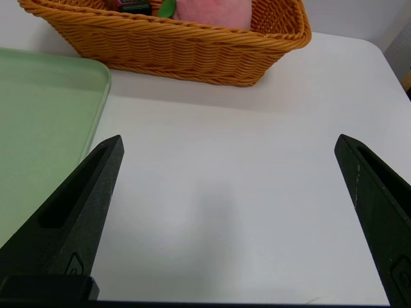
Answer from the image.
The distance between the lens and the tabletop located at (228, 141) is 31 centimeters.
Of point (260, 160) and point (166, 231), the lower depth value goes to point (166, 231).
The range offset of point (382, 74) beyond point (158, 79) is 8 centimeters.
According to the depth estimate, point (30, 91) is 31 centimeters from the camera.
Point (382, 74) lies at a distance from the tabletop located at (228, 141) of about 31 centimeters.
